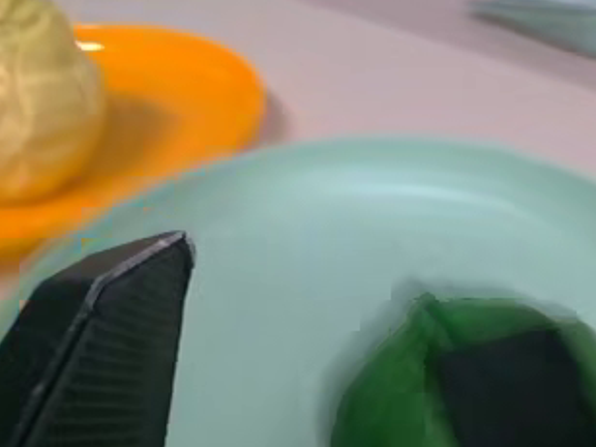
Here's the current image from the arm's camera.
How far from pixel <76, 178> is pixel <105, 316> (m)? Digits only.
0.241
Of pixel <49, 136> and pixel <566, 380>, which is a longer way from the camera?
pixel <49, 136>
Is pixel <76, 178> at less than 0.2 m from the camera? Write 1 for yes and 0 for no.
0
